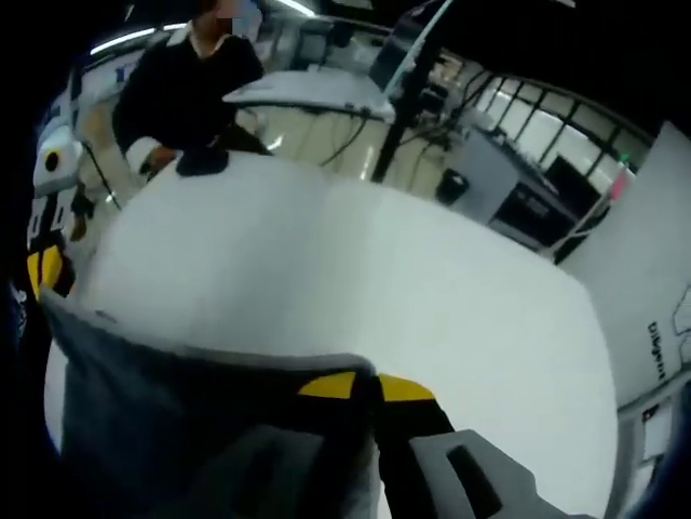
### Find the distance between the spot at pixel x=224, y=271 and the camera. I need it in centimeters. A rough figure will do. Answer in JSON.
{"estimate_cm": 21}

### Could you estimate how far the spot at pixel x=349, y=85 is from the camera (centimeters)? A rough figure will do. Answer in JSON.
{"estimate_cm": 33}

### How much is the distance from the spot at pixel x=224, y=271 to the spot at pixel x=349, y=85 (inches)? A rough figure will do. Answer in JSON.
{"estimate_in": 15}

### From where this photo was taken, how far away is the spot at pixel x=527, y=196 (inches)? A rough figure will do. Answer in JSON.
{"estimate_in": 58}

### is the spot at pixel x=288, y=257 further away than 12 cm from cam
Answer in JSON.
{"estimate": true}

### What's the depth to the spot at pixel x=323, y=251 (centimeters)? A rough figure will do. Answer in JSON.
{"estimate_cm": 27}

